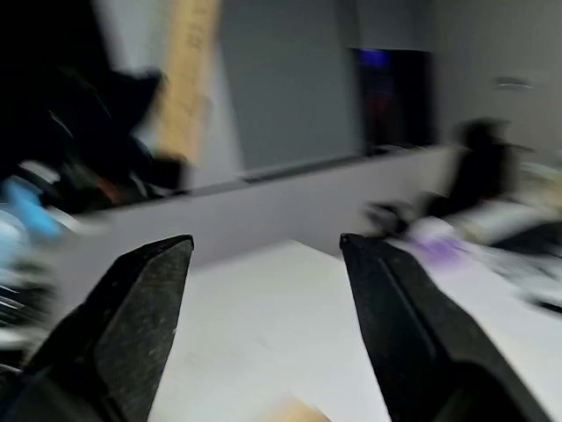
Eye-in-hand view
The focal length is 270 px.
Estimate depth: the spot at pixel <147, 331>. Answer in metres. Estimated at 0.069 m.
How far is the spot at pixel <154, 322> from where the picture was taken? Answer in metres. About 0.072 m.
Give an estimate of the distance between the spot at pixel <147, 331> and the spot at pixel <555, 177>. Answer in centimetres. About 127.8 cm apart.
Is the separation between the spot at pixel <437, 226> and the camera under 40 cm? No
